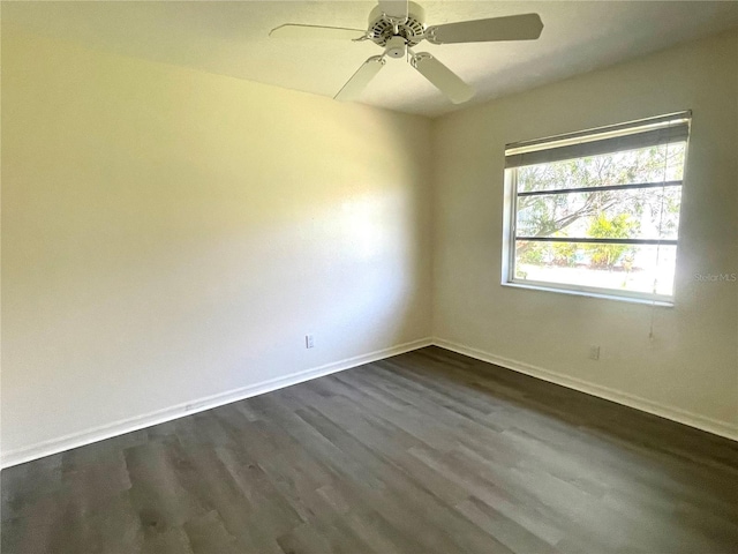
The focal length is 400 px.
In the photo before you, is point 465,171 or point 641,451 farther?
point 465,171

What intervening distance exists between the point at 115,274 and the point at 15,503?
4.31 feet

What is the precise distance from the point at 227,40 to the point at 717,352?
3552 mm

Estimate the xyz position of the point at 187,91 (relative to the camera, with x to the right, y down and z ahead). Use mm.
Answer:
(-1250, -1274, 2768)

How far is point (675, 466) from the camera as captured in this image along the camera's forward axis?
2221mm

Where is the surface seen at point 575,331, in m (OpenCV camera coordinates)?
(1.66, 0.44, 3.23)

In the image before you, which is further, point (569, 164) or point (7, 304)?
point (569, 164)

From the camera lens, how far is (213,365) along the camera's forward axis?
10.1 ft

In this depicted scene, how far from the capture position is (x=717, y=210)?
97.0 inches

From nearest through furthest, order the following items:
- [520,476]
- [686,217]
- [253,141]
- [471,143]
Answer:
[520,476] < [686,217] < [253,141] < [471,143]

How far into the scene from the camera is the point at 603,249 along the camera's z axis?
3082 millimetres

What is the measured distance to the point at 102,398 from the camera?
2645 millimetres

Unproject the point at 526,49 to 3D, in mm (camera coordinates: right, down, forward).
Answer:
(979, -1416, 2500)

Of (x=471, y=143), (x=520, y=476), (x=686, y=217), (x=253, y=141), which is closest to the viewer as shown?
(x=520, y=476)

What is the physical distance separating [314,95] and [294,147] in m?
0.47

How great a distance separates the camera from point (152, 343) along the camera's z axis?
280 centimetres

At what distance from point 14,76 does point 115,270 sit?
118cm

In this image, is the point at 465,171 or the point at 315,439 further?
the point at 465,171

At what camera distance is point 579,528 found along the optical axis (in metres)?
1.80

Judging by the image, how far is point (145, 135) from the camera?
2.65 m

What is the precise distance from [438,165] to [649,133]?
1.91 m

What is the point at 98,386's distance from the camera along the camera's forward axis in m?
2.62

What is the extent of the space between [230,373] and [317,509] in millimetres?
1521
